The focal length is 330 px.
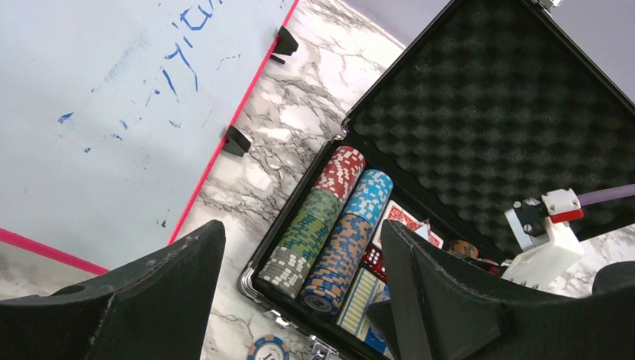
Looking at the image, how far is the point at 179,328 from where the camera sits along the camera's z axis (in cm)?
9.7

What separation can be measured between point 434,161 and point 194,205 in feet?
0.882

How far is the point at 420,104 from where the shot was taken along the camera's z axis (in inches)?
13.83

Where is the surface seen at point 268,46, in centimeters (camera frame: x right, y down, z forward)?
(-5.7, -15.6, 39.0)

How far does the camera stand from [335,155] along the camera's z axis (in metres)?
0.376

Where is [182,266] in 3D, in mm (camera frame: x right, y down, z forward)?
(-41, 26, 100)

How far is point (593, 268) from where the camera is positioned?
0.595m

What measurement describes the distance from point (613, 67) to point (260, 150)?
0.549m

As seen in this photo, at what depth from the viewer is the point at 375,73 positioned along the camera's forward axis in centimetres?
52.0

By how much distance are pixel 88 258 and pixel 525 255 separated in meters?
0.311

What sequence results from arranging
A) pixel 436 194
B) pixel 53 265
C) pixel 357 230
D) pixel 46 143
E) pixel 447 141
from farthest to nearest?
pixel 436 194 > pixel 447 141 > pixel 357 230 > pixel 53 265 > pixel 46 143

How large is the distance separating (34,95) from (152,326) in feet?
0.550

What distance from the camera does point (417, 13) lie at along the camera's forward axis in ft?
1.772

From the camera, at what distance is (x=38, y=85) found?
0.179m

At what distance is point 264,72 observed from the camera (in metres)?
0.422

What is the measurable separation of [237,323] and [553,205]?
0.277 metres

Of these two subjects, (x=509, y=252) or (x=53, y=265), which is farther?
(x=509, y=252)

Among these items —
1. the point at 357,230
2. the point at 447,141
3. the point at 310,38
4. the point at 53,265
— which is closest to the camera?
the point at 53,265

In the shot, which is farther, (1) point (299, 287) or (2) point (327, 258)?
(2) point (327, 258)

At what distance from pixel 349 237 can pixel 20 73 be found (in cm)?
27.1

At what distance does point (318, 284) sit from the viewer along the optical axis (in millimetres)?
307

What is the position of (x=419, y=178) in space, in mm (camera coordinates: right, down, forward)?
(126, -1, 411)

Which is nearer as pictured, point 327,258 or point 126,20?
point 126,20
